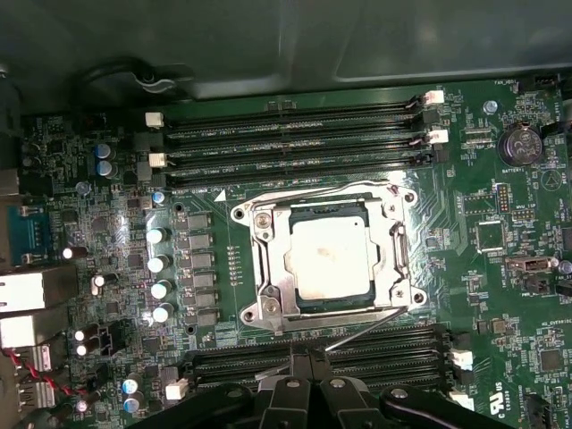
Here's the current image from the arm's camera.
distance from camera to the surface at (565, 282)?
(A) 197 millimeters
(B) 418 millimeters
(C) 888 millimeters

A

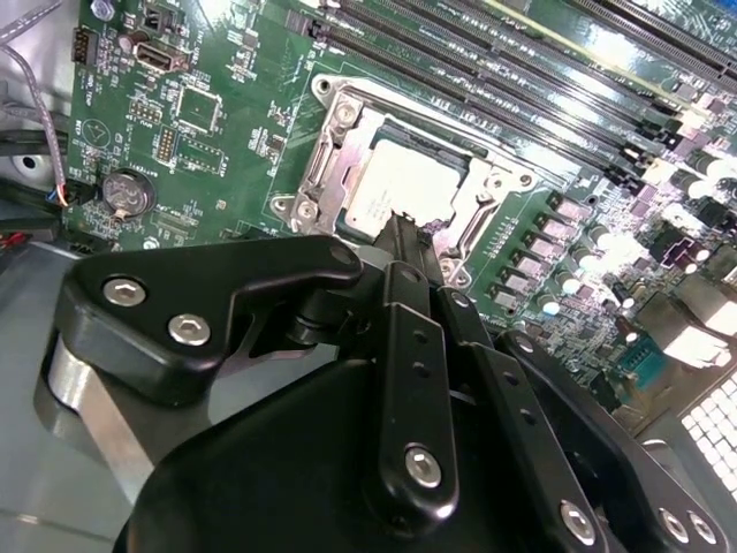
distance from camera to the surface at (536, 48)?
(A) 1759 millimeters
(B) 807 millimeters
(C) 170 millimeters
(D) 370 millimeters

C

